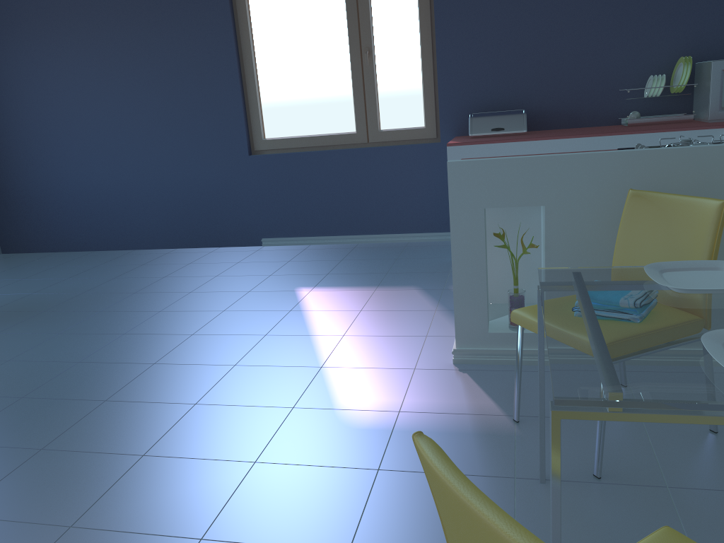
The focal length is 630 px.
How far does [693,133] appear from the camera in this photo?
3532mm

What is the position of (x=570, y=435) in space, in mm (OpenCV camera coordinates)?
(639, 504, 1923)

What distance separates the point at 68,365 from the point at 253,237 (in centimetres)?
231

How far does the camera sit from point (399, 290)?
352 centimetres

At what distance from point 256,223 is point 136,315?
165 cm

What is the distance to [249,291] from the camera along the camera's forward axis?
12.4 ft

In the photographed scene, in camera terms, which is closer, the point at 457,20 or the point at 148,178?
the point at 457,20

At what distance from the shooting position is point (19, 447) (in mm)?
2140

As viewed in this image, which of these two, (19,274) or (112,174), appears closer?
(19,274)

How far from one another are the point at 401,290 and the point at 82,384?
1702mm

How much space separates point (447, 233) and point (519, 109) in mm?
997

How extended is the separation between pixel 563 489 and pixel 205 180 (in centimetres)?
395

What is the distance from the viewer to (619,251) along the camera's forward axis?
6.60ft

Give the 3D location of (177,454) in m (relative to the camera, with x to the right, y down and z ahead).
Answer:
(-0.59, 0.59, 2.01)

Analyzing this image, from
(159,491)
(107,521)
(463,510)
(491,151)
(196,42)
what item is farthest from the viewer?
(196,42)

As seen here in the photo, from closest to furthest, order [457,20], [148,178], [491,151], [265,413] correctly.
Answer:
[265,413] → [491,151] → [457,20] → [148,178]

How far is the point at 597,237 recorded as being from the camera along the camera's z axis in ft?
7.42

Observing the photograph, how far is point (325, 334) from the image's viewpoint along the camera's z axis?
2.95 m

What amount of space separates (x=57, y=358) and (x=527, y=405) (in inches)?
84.7

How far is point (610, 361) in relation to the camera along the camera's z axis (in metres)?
1.04

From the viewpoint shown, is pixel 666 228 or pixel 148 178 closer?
pixel 666 228

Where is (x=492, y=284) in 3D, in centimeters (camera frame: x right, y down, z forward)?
(57, 6, 276)

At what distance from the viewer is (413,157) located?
453cm
